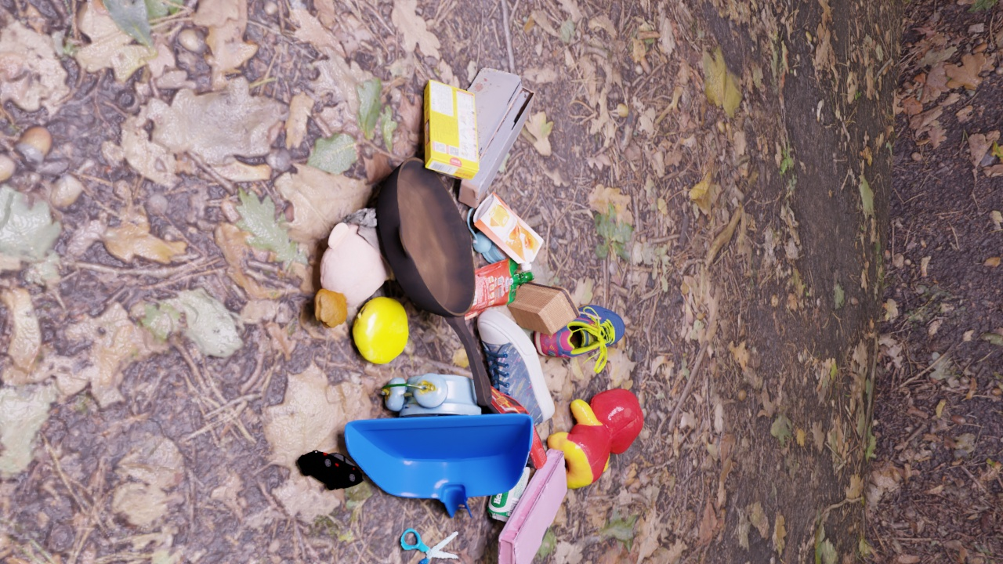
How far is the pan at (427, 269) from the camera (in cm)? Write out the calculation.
Edges: (381, 184), (492, 408)
Actual size ≈ 34.8 cm
Size in the image = √((492 - 381)² + (408 - 184)²) = 250 px
Focal length ≈ 720 px
Distance from the camera = focal length · actual size / size in the image = 720 · 34.8 / 250 = 100.2 cm
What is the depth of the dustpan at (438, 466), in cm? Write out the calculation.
Edges: (347, 450), (532, 442)
Actual size ≈ 26.3 cm
Size in the image = √((532 - 347)² + (450 - 442)²) = 185 px
Distance from the camera = focal length · actual size / size in the image = 720 · 26.3 / 185 = 102.4 cm
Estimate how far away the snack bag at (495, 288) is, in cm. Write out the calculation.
Edges: (465, 318), (531, 271)
Actual size ≈ 12.9 cm
Size in the image = √((531 - 465)² + (318 - 271)²) = 81 px
Distance from the camera = focal length · actual size / size in the image = 720 · 12.9 / 81 = 114.7 cm
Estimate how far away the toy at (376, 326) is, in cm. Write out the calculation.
Edges: (380, 296), (380, 364)
Actual size ≈ 9.5 cm
Size in the image = 364 - 296 = 68 px
Distance from the camera = focal length · actual size / size in the image = 720 · 9.5 / 68 = 100.6 cm
